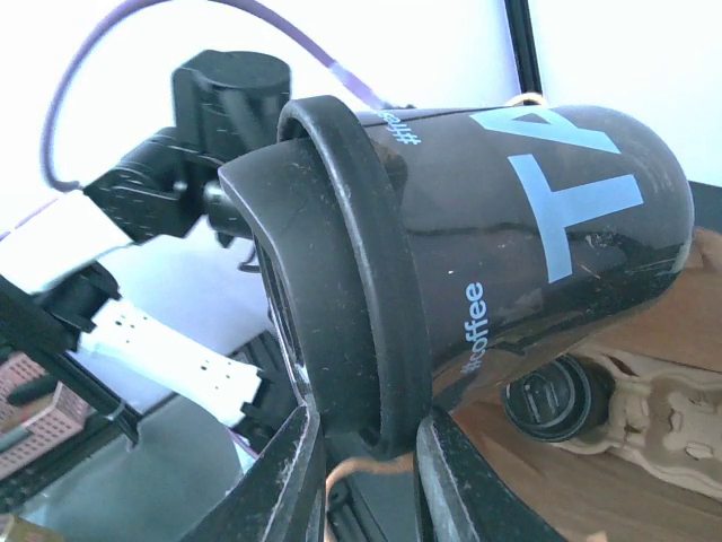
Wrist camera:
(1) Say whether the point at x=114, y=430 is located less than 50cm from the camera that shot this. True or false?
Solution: False.
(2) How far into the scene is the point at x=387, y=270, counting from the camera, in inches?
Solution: About 2.8in.
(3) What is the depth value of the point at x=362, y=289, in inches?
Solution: About 3.0in.
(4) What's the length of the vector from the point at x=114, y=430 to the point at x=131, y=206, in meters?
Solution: About 0.670m.
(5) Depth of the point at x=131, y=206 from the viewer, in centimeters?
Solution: About 31.4cm.
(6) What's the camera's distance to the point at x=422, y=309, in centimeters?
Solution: About 7.3cm.
